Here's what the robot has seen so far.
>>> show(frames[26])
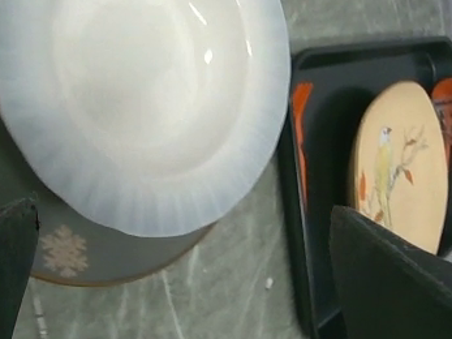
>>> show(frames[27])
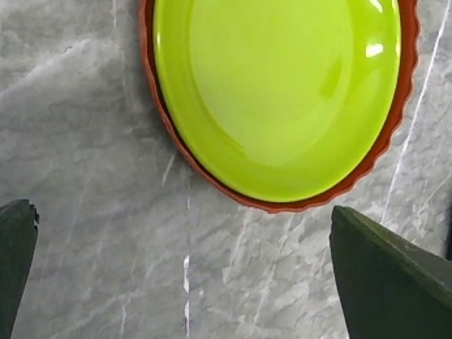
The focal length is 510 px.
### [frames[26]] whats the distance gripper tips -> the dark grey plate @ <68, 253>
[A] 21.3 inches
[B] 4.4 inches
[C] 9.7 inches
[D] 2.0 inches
[B] 4.4 inches

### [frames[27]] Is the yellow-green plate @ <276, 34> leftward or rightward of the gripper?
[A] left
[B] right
[B] right

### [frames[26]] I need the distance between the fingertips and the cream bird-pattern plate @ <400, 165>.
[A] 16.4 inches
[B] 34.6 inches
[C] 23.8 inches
[A] 16.4 inches

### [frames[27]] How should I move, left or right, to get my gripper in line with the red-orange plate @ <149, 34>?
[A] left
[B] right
[A] left

